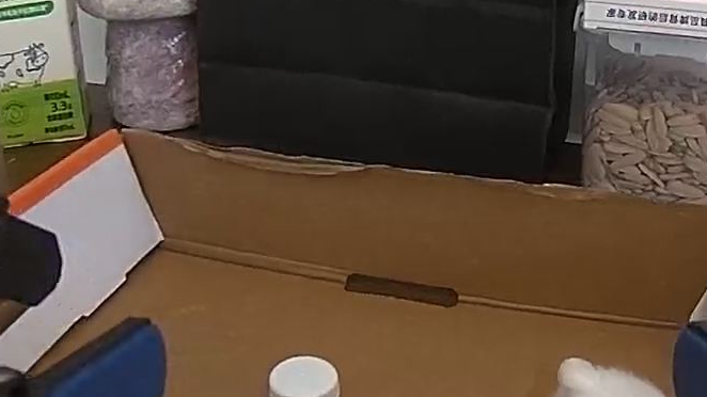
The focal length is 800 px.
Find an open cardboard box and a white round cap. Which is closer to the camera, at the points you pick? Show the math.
Open cardboard box: at (529, 224), depth ≈ 37.2 cm
White round cap: at (304, 381), depth ≈ 32.1 cm
Compare the depths: 32.1 < 37.2
Closer: white round cap
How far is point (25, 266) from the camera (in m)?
0.158
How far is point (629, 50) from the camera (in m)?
0.438
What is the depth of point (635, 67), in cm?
45.9
